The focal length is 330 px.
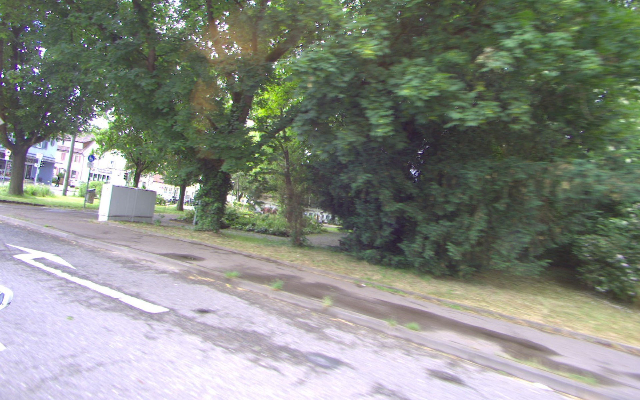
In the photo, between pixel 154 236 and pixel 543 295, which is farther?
pixel 154 236

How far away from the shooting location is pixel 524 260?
7647 millimetres

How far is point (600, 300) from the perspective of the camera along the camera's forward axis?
7.20 metres

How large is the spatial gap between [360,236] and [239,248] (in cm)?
366

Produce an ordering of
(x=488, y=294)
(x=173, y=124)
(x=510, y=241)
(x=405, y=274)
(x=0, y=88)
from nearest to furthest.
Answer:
(x=510, y=241) < (x=488, y=294) < (x=405, y=274) < (x=173, y=124) < (x=0, y=88)

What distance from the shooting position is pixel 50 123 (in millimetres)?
17078

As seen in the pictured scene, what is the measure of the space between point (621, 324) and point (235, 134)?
424 inches

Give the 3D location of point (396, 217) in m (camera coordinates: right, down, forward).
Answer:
(1.76, 0.20, 7.77)

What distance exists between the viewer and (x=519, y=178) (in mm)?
5805

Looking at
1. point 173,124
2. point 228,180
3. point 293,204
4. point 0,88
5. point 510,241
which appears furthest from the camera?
point 0,88

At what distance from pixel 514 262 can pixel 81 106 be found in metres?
18.7

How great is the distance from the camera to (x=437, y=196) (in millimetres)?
6785

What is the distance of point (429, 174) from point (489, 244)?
6.54 ft

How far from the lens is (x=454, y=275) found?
8.74 meters

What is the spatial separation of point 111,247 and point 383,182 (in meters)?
6.35

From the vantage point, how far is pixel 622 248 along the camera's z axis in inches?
284

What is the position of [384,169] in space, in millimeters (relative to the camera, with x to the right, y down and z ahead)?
(1447, -873, 7520)

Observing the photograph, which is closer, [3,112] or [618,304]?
[618,304]

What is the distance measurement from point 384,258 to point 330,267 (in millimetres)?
2207

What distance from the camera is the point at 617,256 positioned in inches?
288

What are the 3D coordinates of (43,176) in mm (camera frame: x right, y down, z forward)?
(-39237, -4392, 46497)

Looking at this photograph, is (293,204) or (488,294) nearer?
(488,294)

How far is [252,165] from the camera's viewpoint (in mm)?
10071
